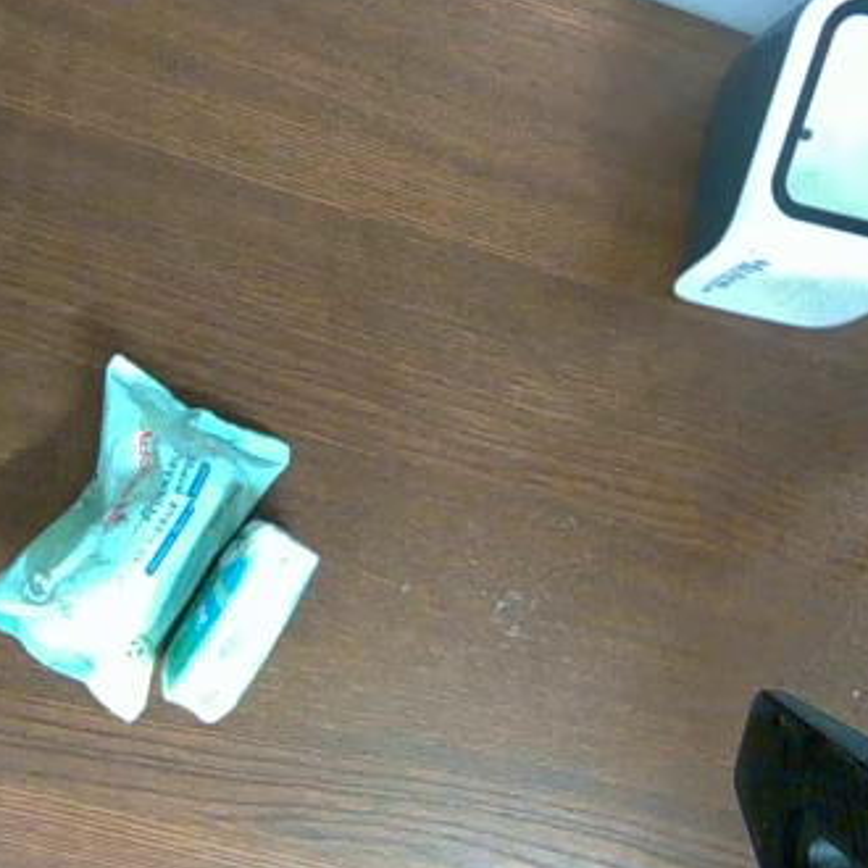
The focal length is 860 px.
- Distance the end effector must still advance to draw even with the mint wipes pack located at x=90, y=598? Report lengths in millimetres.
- 190 mm more.
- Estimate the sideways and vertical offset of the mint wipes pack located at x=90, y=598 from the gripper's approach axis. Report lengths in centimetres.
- Go 8.7 cm left and 12.0 cm down.
